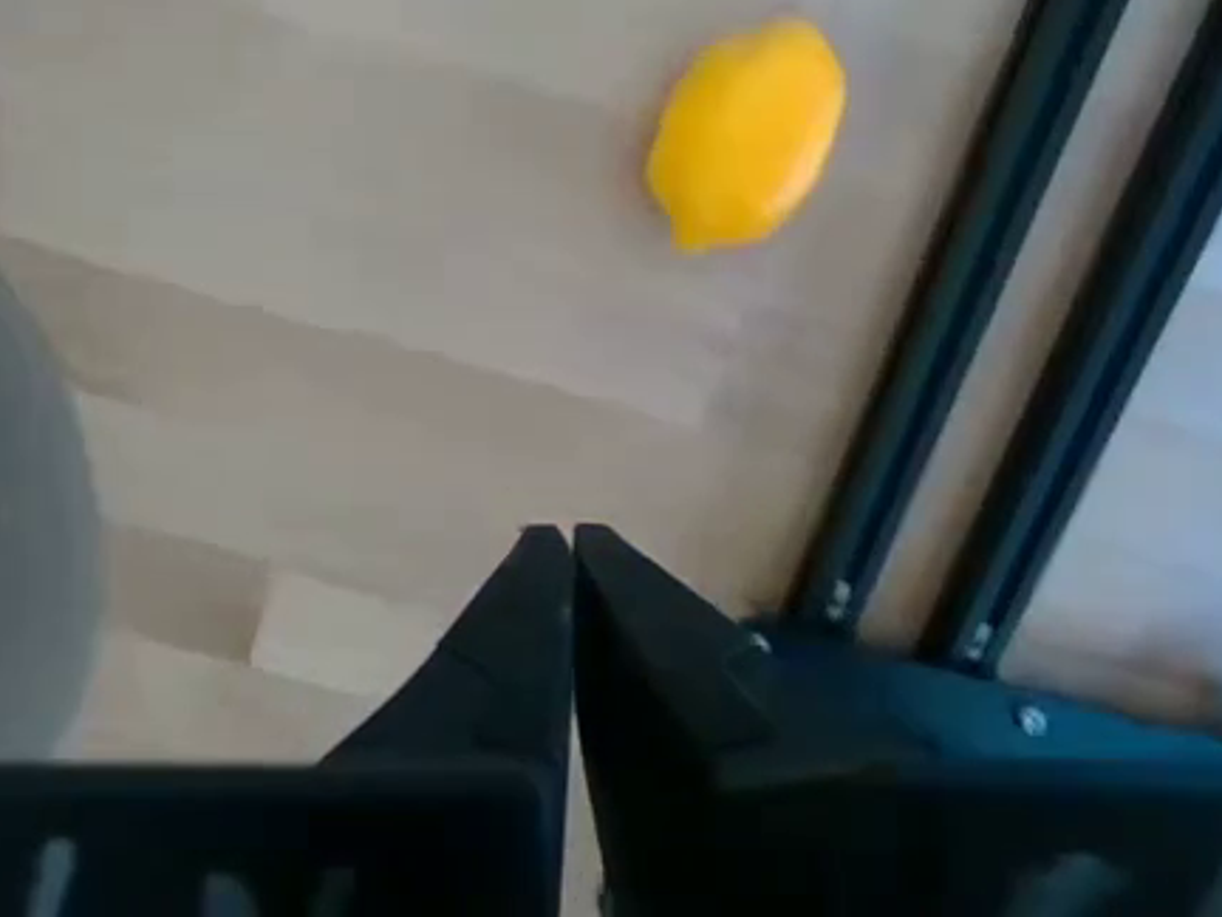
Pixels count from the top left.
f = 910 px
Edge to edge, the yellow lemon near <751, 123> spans 2.0 in.
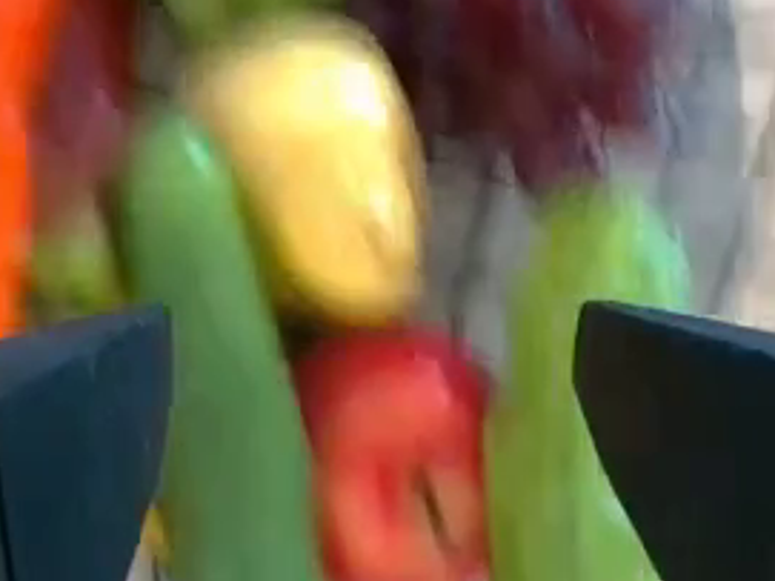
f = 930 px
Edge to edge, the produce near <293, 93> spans 1.8 in.
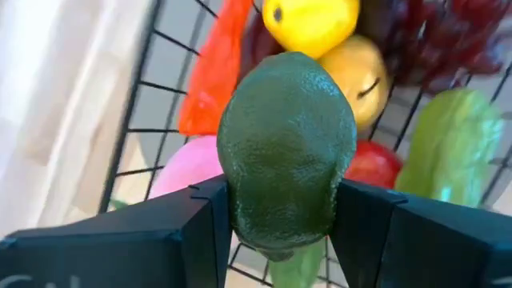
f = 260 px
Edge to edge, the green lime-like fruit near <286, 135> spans 1.8 in.
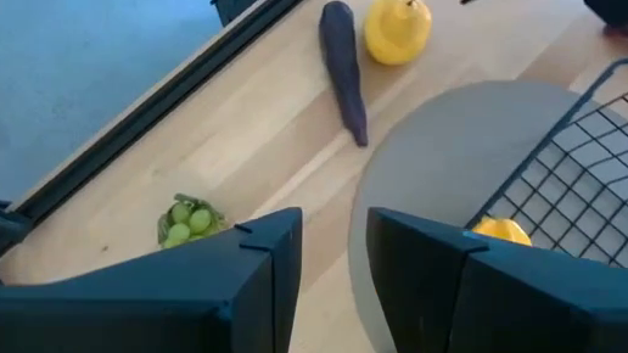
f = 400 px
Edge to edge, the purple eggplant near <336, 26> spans 1.3 in.
